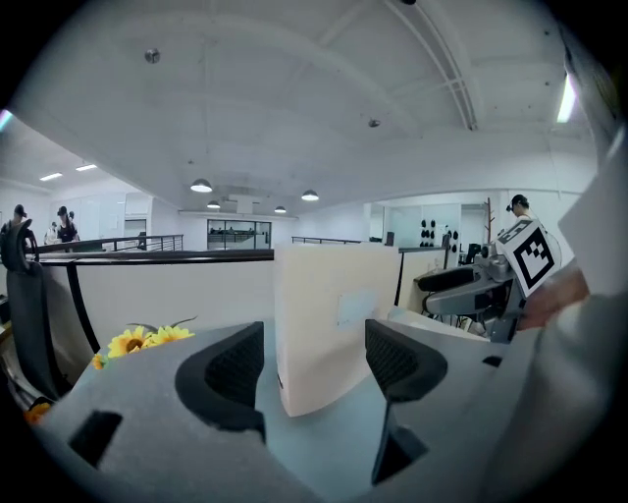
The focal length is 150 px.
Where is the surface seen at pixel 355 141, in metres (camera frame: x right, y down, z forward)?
(1.119, -2.739, 3.228)

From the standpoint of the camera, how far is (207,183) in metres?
2.880

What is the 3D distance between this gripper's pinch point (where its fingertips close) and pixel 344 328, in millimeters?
135

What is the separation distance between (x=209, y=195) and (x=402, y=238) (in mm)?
7845

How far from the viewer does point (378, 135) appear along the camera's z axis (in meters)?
2.849

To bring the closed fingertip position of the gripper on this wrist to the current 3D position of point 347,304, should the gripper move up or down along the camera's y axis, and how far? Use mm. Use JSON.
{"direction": "down", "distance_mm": 30}

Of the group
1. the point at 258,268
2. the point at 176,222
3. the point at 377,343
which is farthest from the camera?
the point at 176,222

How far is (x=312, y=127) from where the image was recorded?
9.153 ft

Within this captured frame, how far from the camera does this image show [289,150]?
3.674m

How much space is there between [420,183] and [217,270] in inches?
151.86

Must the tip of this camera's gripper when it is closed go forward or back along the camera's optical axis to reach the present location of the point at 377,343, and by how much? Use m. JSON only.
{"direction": "back", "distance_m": 0.040}

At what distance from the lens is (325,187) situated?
539.4 centimetres

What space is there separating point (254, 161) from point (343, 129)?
2.823 meters

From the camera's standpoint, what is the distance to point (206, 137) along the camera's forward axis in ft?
8.410

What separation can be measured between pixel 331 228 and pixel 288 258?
5831mm

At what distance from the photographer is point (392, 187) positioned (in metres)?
3.291

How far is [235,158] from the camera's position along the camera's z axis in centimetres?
374.4

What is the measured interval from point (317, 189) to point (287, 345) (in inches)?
243.87

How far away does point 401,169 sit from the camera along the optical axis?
2.993 m

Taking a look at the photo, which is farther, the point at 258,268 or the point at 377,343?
the point at 258,268

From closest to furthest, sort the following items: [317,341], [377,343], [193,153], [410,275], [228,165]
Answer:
[377,343] < [317,341] < [410,275] < [193,153] < [228,165]

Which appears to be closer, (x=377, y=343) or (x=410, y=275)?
(x=377, y=343)

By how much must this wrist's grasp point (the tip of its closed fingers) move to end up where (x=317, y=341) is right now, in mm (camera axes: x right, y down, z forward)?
(0, 80, 81)

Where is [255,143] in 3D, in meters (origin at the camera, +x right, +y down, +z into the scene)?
(-1.472, -2.730, 3.239)

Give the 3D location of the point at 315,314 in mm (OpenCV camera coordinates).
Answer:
(4, 88, 185)

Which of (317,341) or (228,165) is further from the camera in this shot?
(228,165)

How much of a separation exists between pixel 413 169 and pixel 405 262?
2.977 meters
